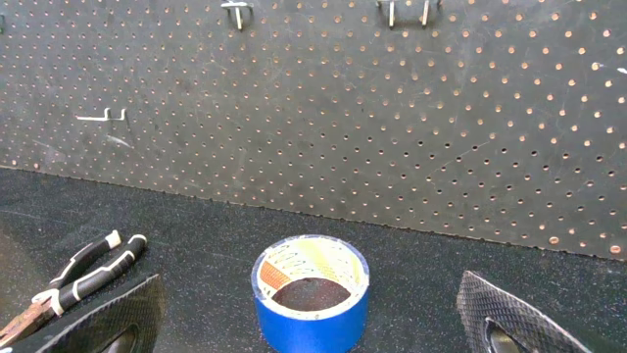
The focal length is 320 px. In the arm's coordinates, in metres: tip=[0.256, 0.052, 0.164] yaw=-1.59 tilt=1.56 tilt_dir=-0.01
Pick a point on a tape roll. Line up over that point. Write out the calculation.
Tape roll: at (313, 293)
Where the gripper would land: below the picture
Error right in the picture: about -0.007 m
Error up in the picture: about 0.138 m
Picture right, in the arm's axes = (cos(yaw), sin(yaw)) = (cos(-1.59), sin(-1.59)) = (-0.019, -1.000)
Picture up, in the arm's axes = (-sin(yaw), cos(yaw)) = (1.000, -0.019)
Move = error right * picture right + error up * picture up = -0.007 * (-0.019, -1.000) + 0.138 * (1.000, -0.019) = (0.138, 0.004) m
New position = tip + move = (0.256, 0.052) + (0.138, 0.004) = (0.394, 0.056) m
Length of the move = sqrt(0.138^2 + 0.004^2) = 0.138 m
Already lined up (within 0.02 m)? 0.138 >= 0.02, so no
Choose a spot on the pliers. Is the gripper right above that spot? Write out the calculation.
Pliers: at (96, 281)
Where the gripper would land: below the picture
Error right in the picture: about -0.215 m
Error up in the picture: about 0.143 m
Picture right, in the arm's axes = (cos(yaw), sin(yaw)) = (cos(-1.59), sin(-1.59)) = (-0.019, -1.000)
Picture up, in the arm's axes = (-sin(yaw), cos(yaw)) = (1.000, -0.019)
Move = error right * picture right + error up * picture up = -0.215 * (-0.019, -1.000) + 0.143 * (1.000, -0.019) = (0.147, 0.212) m
New position = tip + move = (0.256, 0.052) + (0.147, 0.212) = (0.403, 0.264) m
Length of the move = sqrt(0.147^2 + 0.212^2) = 0.258 m
Lined up (within 0.02 m)? 0.258 >= 0.02, so no
